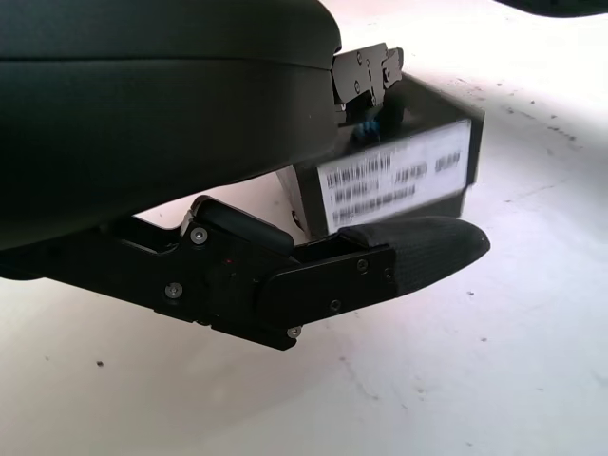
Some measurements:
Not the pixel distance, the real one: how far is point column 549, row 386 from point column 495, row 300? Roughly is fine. 4 cm
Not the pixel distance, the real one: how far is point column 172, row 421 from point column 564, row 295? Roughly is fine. 17 cm
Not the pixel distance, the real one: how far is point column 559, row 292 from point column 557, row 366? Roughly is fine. 3 cm
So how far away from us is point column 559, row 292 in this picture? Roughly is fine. 16 cm
